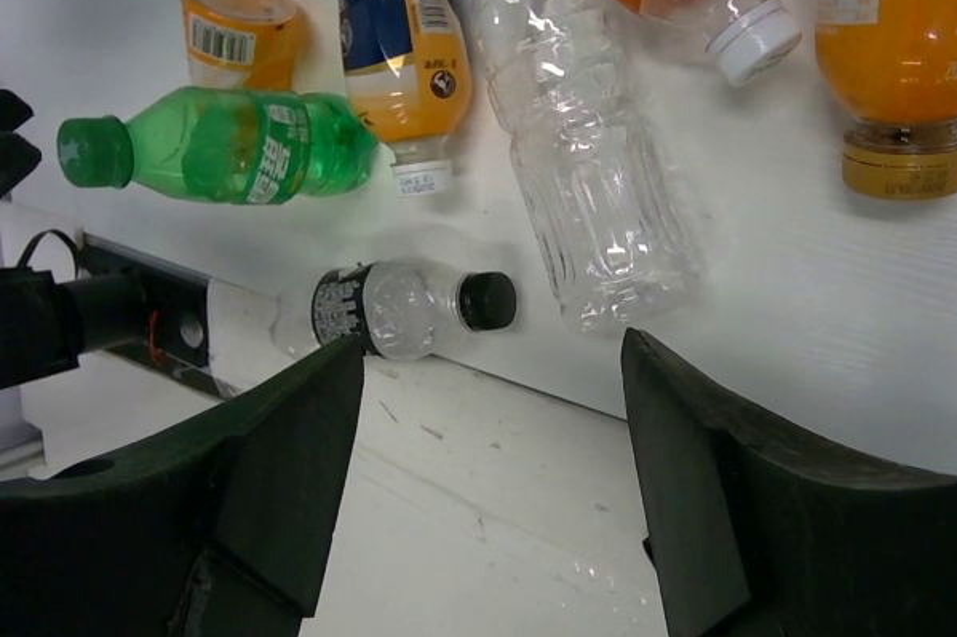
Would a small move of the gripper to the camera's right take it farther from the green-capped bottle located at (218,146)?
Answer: Yes
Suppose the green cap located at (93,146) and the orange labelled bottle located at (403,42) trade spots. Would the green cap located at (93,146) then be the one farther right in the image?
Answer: Yes
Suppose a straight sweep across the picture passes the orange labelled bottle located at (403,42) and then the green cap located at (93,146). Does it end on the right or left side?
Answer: Left
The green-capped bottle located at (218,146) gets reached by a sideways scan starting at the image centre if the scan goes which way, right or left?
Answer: Left
